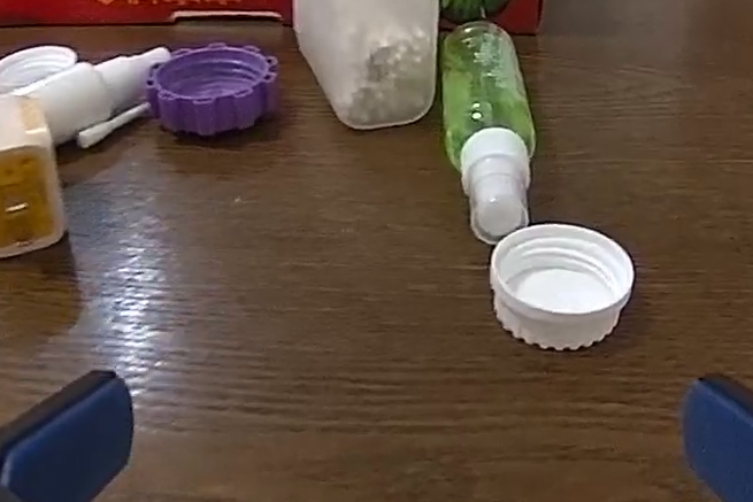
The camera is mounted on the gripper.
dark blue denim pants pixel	no dark blue denim pants in view
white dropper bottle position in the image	95,85
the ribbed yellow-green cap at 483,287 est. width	can't see any ribbed yellow-green cap
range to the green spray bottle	11.9 inches
